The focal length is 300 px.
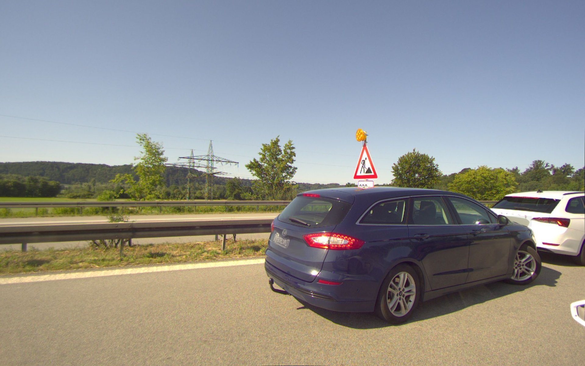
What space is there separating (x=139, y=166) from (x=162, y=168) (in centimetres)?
147

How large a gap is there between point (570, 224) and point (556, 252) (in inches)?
52.9

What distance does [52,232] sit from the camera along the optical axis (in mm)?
5238

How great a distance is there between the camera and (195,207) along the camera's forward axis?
2165 centimetres

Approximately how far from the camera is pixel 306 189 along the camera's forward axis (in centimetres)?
384

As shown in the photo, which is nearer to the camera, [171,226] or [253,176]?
[171,226]

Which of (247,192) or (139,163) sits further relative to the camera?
(247,192)

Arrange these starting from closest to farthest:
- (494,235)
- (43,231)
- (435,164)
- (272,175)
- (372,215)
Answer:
1. (372,215)
2. (494,235)
3. (43,231)
4. (272,175)
5. (435,164)

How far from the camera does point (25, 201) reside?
15654 millimetres

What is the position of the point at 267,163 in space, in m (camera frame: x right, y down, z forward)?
(-2.49, -1.87, 27.49)

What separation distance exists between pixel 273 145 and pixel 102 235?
23.3 m

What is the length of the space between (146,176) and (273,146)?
10.7 meters

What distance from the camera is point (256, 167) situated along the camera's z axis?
27110 mm

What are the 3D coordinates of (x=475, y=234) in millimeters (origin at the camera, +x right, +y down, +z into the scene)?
(2473, 648, 4111)

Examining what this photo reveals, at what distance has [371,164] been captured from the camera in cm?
839

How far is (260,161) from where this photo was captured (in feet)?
90.3

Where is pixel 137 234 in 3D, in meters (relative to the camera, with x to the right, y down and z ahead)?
(-2.98, 0.90, 5.71)

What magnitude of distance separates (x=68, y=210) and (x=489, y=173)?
45533mm

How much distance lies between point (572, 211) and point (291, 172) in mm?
21911

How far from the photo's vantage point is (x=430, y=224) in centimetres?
365

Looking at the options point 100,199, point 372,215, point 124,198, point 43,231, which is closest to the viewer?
point 372,215

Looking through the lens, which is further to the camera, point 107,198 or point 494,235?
point 107,198

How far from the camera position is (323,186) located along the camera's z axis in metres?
3.76
